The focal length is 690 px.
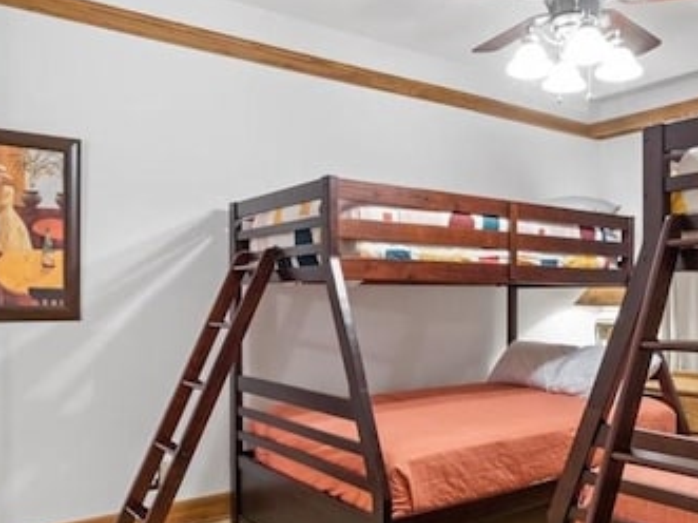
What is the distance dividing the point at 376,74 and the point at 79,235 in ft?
6.36

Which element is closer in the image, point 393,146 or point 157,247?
point 157,247

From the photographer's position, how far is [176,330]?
12.2 ft

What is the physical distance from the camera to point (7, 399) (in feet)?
10.9

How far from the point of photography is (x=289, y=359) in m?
3.96

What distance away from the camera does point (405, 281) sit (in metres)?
3.10

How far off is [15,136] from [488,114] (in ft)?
9.45

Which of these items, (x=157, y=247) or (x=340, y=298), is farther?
(x=157, y=247)

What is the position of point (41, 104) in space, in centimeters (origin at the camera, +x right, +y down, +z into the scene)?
(-134, -69, 345)

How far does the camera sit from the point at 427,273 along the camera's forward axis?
3139 millimetres

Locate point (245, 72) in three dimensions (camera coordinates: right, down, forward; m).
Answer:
(-0.52, -1.01, 3.94)

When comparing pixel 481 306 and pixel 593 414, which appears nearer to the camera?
pixel 593 414

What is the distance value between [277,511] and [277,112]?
2.13 m

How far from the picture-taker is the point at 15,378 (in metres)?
3.35

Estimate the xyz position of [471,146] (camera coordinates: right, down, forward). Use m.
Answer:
(0.87, -0.80, 4.77)

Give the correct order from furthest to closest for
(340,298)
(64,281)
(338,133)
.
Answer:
(338,133), (64,281), (340,298)

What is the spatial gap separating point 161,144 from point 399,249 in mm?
1402

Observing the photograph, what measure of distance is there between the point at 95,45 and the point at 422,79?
1.92 meters

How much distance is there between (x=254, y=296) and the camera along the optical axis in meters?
3.21

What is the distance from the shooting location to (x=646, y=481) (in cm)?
191

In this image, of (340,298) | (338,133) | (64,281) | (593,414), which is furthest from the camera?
(338,133)

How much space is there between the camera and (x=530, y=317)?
499 centimetres

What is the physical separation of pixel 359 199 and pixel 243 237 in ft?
2.91
